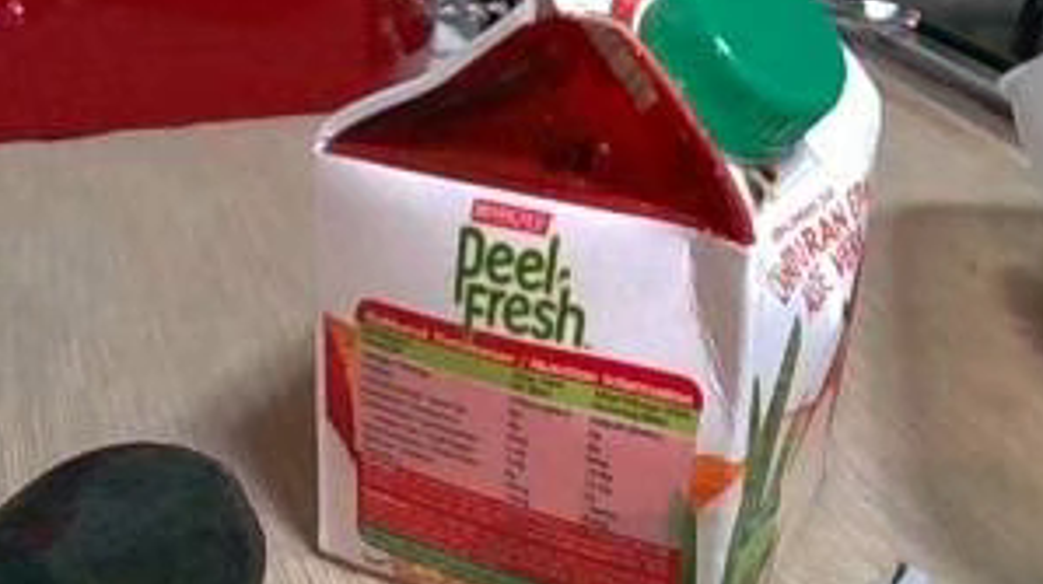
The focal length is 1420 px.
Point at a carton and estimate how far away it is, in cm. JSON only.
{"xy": [582, 316], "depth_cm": 19.4}
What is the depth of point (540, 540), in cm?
21.3
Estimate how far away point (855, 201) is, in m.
0.22
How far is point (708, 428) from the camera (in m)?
0.19
